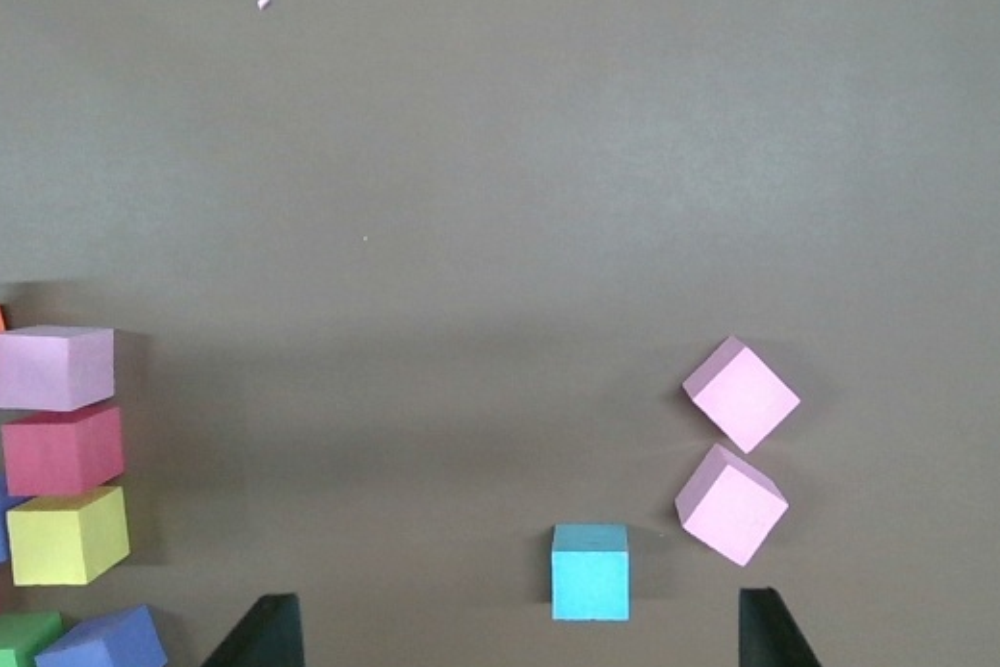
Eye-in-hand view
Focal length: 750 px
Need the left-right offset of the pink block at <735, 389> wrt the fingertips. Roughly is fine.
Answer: Maybe 0.14 m right.
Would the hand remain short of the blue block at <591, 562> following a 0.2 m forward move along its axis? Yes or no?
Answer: Yes.
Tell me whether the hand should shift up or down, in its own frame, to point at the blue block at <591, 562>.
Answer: Shift down.
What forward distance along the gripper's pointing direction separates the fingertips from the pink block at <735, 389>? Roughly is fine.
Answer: Approximately 0.40 m.
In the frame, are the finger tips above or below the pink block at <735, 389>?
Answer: The finger tips appear below the pink block at <735, 389> in the frame.
